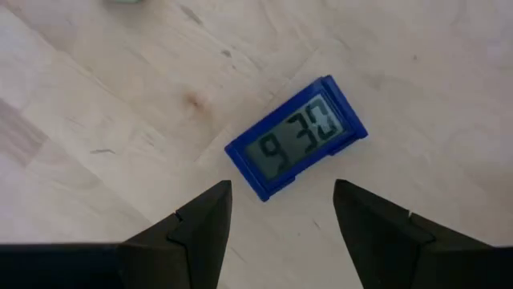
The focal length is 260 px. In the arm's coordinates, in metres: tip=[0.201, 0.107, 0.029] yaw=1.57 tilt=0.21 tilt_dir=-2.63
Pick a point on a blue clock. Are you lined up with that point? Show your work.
Blue clock: at (296, 148)
Going straight down, the gripper lands at: (283, 167)
Error right in the image ≈ 0.007 m
Error up in the image ≈ 0.010 m
Image right, in the arm's axes = (cos(yaw), sin(yaw)) = (cos(1.57), sin(1.57)) = (0.001, 1.000)
Image up, in the arm's axes = (-sin(yaw), cos(yaw)) = (-1.000, 0.001)
Move = error right × image right + error up × image up = 0.007 × (0.001, 1.000) + 0.010 × (-1.000, 0.001) = (-0.010, 0.007) m
Goal = tip + move = (0.201, 0.107) + (-0.010, 0.007) = (0.191, 0.114) m
Distance to move = √((-0.010)² + 0.007²) = 0.012 m
Lined up (within 0.02 m)? 0.012 < 0.02, so yes
